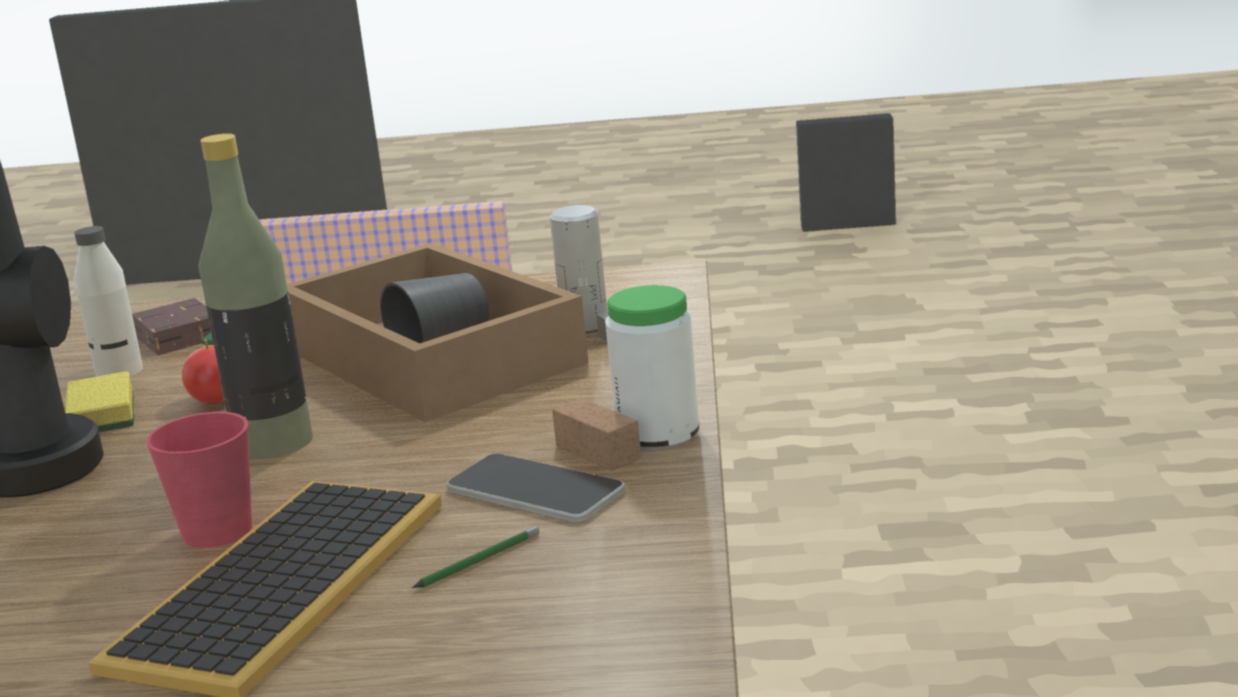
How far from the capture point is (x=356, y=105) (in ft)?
14.341

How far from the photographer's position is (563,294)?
161.1cm

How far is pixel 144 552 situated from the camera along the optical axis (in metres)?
1.310

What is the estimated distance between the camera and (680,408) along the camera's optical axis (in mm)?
1397

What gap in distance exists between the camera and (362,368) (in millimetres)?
1600

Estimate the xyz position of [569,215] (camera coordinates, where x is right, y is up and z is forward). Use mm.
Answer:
(-54, 143, 1670)

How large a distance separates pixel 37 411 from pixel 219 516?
0.265 m

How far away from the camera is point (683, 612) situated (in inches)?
45.00

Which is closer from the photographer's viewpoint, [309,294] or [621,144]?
[309,294]

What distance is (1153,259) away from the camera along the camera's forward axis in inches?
157.73

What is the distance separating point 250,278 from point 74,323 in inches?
23.47

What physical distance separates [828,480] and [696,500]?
1713 millimetres

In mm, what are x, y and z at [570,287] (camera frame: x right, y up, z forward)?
(-52, 67, 1690)

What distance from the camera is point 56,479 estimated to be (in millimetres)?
1441

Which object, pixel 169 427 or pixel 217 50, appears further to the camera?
pixel 217 50

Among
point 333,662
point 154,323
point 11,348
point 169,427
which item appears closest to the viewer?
point 333,662

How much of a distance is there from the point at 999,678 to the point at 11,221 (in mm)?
1572
